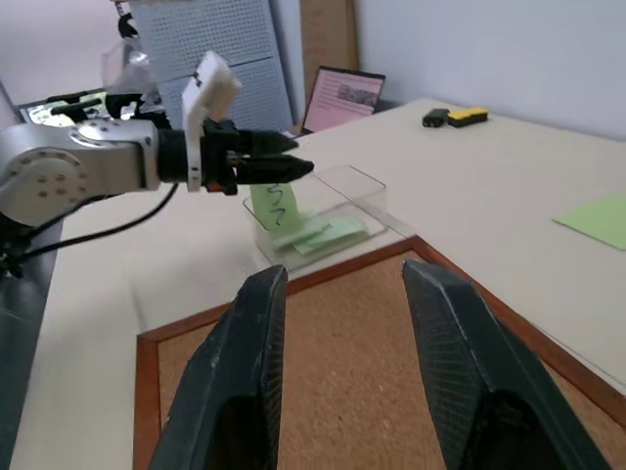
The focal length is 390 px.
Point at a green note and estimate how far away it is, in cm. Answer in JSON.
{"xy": [275, 206], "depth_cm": 43.1}
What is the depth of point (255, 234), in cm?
45.5
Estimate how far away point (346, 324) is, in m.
0.323
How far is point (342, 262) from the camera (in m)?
0.392
